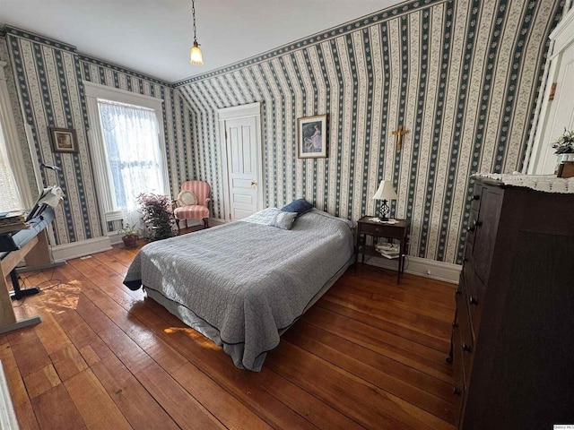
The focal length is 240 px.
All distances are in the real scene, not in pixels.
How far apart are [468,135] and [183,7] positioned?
3049 millimetres

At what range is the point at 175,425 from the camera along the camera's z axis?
1200mm

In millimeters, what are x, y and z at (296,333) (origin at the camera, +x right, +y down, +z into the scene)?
(75, 942, 1863)

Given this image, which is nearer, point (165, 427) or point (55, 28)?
point (165, 427)

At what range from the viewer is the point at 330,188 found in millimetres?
3330

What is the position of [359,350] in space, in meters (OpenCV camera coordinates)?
(0.52, 0.98, 1.69)

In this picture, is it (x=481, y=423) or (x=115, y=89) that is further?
(x=115, y=89)

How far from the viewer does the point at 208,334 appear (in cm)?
174

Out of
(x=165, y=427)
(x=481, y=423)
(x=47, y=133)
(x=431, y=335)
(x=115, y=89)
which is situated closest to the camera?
(x=481, y=423)

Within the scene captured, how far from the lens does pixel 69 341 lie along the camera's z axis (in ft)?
5.75

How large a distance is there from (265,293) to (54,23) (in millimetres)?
3635

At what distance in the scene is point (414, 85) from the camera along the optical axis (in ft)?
8.46

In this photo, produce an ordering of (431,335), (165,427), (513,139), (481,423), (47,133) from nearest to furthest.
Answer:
(481,423)
(165,427)
(431,335)
(513,139)
(47,133)

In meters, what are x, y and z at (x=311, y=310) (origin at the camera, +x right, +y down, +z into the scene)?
(0.23, 0.88, 2.16)

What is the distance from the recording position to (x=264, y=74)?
3.38 metres

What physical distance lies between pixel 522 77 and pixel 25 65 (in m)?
5.23

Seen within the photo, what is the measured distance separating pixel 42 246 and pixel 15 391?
7.23 ft

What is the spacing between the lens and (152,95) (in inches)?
159

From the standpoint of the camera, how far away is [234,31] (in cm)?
257

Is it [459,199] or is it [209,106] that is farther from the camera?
[209,106]

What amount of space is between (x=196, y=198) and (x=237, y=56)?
2.64 meters

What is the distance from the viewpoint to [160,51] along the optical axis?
3.06 metres

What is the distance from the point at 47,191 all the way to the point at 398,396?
11.5ft
